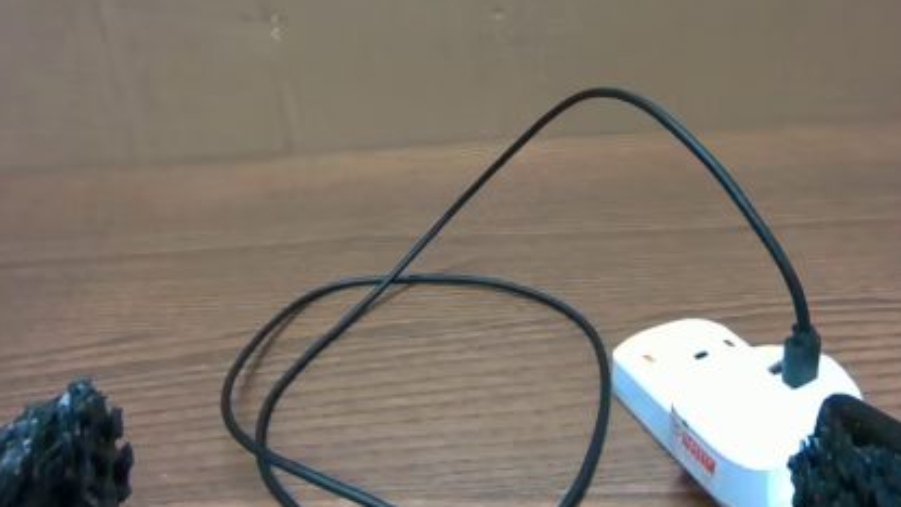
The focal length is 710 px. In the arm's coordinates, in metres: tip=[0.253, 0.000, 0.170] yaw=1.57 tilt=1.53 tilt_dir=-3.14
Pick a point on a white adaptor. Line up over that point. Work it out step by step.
White adaptor: at (702, 388)
Spot straight below the gripper: below the picture
Gap right in the picture ≈ 0.077 m
Gap up in the picture ≈ 0.129 m
Picture right, in the arm's axes = (cos(yaw), sin(yaw)) = (cos(1.57), sin(1.57)) = (0.001, 1.000)
Picture up, in the arm's axes = (-sin(yaw), cos(yaw)) = (-1.000, 0.001)
Move = gap right × picture right + gap up × picture up = 0.077 × (0.001, 1.000) + 0.129 × (-1.000, 0.001) = (-0.129, 0.077) m
Target = tip + move = (0.253, 0.000) + (-0.129, 0.077) = (0.124, 0.077) m
Distance to move = √((-0.129)² + 0.077²) = 0.150 m
Lined up before the move (within 0.02 m)? 0.150 ≥ 0.02, so no
